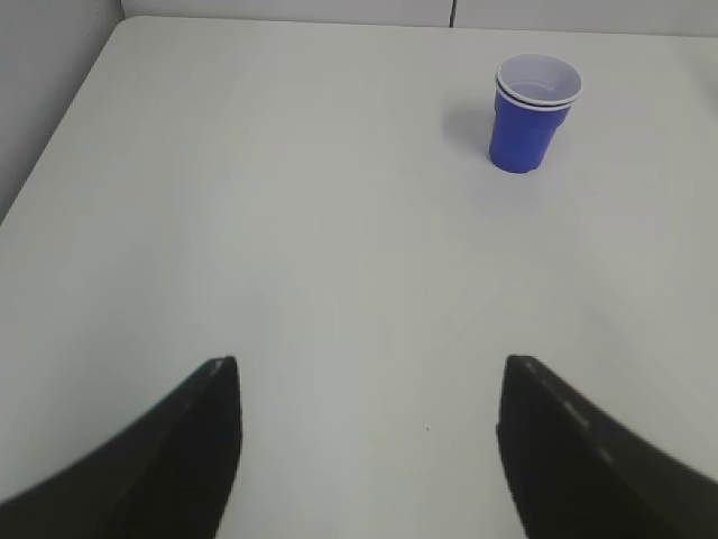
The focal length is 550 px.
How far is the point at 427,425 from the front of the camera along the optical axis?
0.36 meters

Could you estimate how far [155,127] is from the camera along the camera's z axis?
55.2 centimetres

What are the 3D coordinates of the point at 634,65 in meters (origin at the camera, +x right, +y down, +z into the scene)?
(0.315, -0.212, 0.637)

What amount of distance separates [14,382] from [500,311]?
34.8cm

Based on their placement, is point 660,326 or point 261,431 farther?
point 660,326

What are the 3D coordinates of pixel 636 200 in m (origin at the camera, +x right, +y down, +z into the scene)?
(0.249, -0.046, 0.500)

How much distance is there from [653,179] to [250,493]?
0.44 m

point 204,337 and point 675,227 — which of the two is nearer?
point 204,337

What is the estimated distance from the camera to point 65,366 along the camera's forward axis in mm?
386

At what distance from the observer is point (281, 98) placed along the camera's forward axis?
23.09 inches

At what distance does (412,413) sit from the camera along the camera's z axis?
0.37 m

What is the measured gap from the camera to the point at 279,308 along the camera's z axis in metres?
0.42

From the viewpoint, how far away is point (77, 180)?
50.2 centimetres

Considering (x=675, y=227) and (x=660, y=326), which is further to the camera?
(x=675, y=227)

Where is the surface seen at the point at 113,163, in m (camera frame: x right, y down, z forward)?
(-0.228, -0.082, 0.517)

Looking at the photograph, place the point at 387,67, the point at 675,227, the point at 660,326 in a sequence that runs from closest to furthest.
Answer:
the point at 660,326, the point at 675,227, the point at 387,67

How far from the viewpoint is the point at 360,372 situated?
38.8 centimetres

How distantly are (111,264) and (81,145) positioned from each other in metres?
0.16

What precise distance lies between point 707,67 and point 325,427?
0.60m

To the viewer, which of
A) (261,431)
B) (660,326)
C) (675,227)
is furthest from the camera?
(675,227)

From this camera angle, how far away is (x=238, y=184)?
503 millimetres

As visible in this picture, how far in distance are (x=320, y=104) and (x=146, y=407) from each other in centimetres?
34.8

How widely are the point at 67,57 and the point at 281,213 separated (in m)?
0.31
